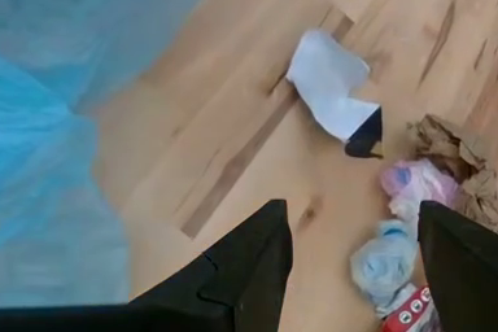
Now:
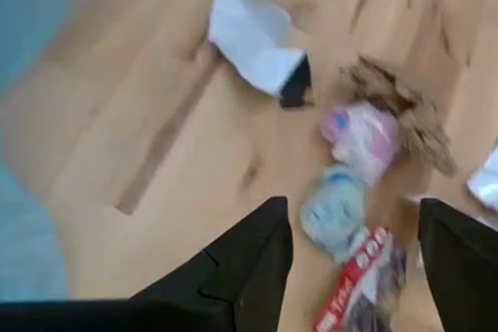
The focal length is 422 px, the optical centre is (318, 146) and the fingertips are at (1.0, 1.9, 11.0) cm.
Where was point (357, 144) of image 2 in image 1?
[415, 200]
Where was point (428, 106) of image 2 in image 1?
[490, 174]
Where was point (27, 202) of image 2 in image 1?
[105, 215]
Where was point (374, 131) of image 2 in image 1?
[432, 190]
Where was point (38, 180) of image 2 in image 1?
[114, 193]
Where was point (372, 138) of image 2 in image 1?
[432, 197]
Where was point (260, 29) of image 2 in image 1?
[336, 76]
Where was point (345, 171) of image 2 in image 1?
[400, 226]
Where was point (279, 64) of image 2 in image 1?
[352, 113]
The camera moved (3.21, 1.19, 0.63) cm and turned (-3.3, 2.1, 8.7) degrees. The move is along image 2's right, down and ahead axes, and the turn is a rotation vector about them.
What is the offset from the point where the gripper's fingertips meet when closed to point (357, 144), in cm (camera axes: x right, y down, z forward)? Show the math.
Same point in image 1: (415, 200)
Lens distortion: small
Corrected for the turn = (415, 200) rotated by (3.3, -2.1, -8.7) degrees = (404, 161)
Shift in x = 404 - 357 = 47 px
Pixels from centre = 404 - 318 = 86 px
Depth = (focal length · move right - pixels from centre · move ahead) / shift = (422 · 3.21 - 86 · 0.63) / 47 = (1354.62 - 54.18) / 47 = 1300.44 / 47 = 27.7 cm
Right of the camera = (x - centre x) · depth / focal length = (357 - 318) · 27.7 / 422 = 2.6 cm
Down from the camera = (y - centre y) · depth / focal length = (144 - 146) · 27.7 / 422 = -0.1 cm
Offset = (right, down, depth) - fingertips = (2.6, -0.1, 27.7) - (1.0, 1.9, 11.0) = (1.6, -2.0, 16.7) cm
Between the fingers? no
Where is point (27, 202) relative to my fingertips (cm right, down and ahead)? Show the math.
Same point in image 1: (105, 215)
Lens distortion: small
Corrected for the turn = (105, 215) rotated by (3.3, -2.1, -8.7) degrees = (99, 224)
Shift in x = 99 - 27 = 72 px
Pixels from centre = 99 - 318 = -219 px
Depth = (focal length · move right - pixels from centre · move ahead) / shift = (422 · 3.21 - (-219) · 0.63) / 72 = (1354.62 - (-137.97)) / 72 = 1492.59 / 72 = 20.7 cm
Right of the camera ≈ -14.5 cm
Down from the camera ≈ 2.8 cm
Offset = (right, down, depth) - fingertips = (-14.5, 2.8, 20.7) - (1.0, 1.9, 11.0) = (-15.5, 0.9, 9.7) cm
Between the fingers? no
